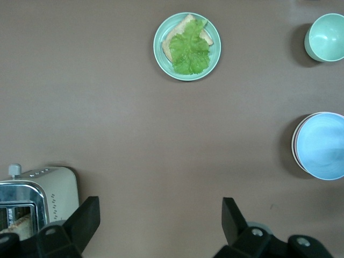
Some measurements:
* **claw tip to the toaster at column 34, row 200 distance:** 423 mm.
